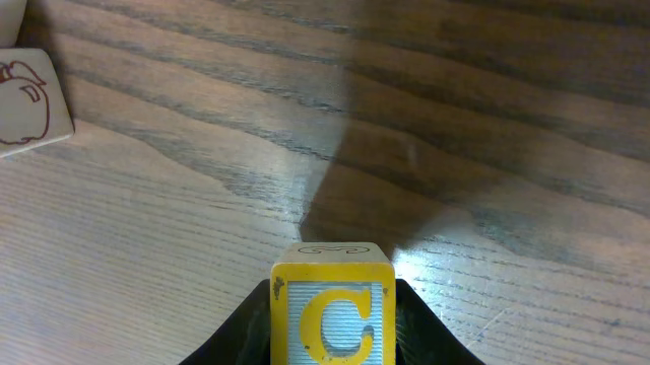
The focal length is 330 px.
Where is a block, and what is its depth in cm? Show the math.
Location: (332, 278)
Edge pixels: (271, 303), (394, 303)
Apparent size = 394 - 271 = 123 px
True size: about 2.9 cm
Distance = focal length * true size / apparent size = 330 * 2.9 / 123 = 7.8 cm
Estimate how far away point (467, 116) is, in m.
0.085
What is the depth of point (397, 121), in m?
0.090
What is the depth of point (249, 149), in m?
0.105
